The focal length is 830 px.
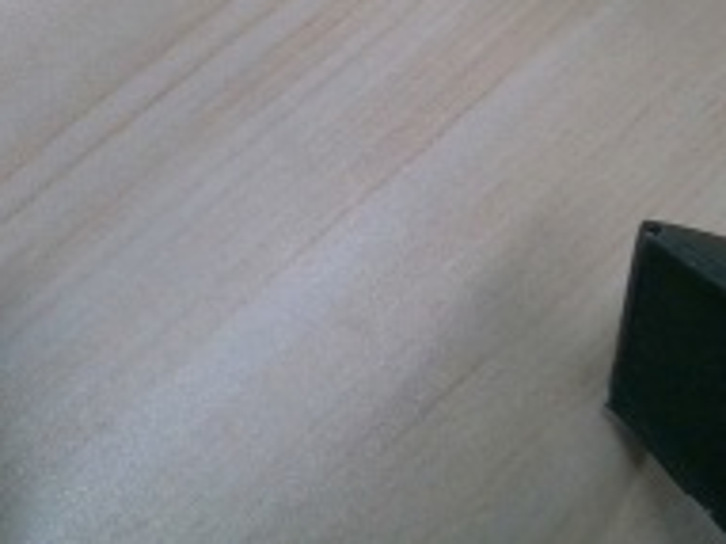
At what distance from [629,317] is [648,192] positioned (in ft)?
0.122

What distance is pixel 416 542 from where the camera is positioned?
99 mm

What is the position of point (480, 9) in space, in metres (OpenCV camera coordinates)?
(0.018, -0.042, 0.134)

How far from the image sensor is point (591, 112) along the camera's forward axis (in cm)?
12.9

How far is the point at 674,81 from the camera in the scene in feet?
0.440

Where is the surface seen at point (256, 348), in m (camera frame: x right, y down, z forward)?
(-0.014, 0.009, 0.104)

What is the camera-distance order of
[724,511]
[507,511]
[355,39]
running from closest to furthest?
[724,511] → [507,511] → [355,39]

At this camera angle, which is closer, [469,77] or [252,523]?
[252,523]

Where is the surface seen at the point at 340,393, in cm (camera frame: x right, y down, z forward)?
(-0.3, 1.5, 10.4)

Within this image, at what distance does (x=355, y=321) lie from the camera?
108 millimetres

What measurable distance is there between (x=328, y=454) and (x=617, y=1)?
0.088 m

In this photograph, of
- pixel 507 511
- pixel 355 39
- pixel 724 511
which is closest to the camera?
pixel 724 511

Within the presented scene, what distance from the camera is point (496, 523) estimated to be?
0.332ft

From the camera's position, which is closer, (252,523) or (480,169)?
(252,523)

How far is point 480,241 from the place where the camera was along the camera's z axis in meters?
0.116

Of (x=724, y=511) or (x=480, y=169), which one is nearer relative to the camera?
(x=724, y=511)

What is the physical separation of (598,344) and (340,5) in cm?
6.2

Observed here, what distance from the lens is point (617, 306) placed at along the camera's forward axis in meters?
0.116

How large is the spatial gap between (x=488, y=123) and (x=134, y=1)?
0.187ft

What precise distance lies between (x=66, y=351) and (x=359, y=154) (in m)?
0.049

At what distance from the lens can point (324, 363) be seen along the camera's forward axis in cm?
10.5

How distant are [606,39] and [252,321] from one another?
0.073 meters

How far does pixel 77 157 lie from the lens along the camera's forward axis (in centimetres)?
11.0
